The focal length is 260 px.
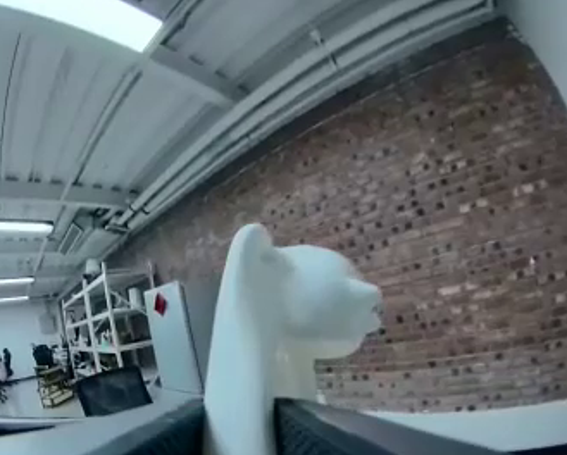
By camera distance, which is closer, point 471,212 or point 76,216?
point 471,212

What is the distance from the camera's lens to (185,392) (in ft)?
4.978

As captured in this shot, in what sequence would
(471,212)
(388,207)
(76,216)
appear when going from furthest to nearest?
(76,216) → (388,207) → (471,212)

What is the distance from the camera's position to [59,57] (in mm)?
1069

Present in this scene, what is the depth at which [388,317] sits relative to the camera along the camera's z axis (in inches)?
56.94

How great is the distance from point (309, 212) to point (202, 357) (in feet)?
4.112

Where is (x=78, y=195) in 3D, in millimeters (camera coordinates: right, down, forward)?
(-2075, -401, 2186)

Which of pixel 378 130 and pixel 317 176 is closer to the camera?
pixel 378 130

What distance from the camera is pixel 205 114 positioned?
81.87 inches

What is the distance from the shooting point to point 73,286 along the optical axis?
3.457 m

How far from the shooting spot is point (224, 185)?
89.00 inches

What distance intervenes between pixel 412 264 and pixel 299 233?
764 millimetres

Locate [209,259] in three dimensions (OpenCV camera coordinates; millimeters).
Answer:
(-681, 287, 2302)

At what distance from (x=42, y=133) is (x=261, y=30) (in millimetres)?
1748

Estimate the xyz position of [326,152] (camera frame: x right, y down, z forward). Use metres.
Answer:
(0.294, -0.507, 1.764)

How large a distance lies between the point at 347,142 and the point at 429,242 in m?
0.801

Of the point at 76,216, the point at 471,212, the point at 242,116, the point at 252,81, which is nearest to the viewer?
the point at 471,212

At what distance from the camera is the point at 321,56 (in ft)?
4.503

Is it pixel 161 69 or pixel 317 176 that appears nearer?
pixel 161 69

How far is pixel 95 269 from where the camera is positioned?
2.664 metres

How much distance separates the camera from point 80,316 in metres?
3.241

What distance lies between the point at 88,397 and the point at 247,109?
6.842 feet

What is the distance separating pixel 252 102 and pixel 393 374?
188.8cm
